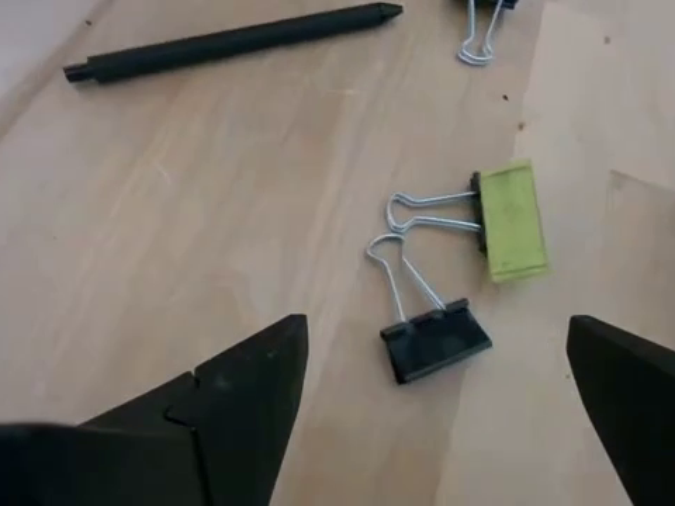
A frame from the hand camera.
Operator: If I poke the black pen at (229, 41) on its left side, will it slide toward the centre of the photo?
a) yes
b) no
Robot: a)
Operator: If the robot clears objects from left to right in the image, which does it pick first, the black pen at (229, 41) or the black binder clip at (433, 342)?
a) the black pen
b) the black binder clip
Robot: a)
